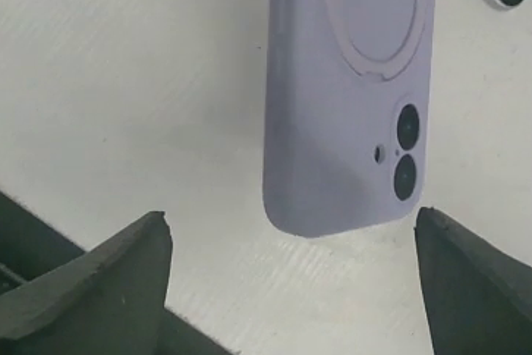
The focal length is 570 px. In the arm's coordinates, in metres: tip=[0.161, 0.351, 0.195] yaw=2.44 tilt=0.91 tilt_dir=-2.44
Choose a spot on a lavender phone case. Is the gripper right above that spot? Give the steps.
Lavender phone case: at (348, 16)
Going straight down, the gripper lands at: (281, 217)
Error right in the image ≈ 0.021 m
Error up in the image ≈ 0.059 m
Image right, in the arm's axes = (cos(yaw), sin(yaw)) = (cos(2.44), sin(2.44)) = (-0.764, 0.645)
Image up, in the arm's axes = (-sin(yaw), cos(yaw)) = (-0.645, -0.764)
Move = error right · image right + error up · image up = 0.021 · (-0.764, 0.645) + 0.059 · (-0.645, -0.764) = (-0.054, -0.032) m
Target = tip + move = (0.161, 0.351) + (-0.054, -0.032) = (0.107, 0.319) m
Length of the move = √((-0.054)² + (-0.032)²) = 0.063 m
Lined up (within 0.02 m)? 0.063 ≥ 0.02, so no
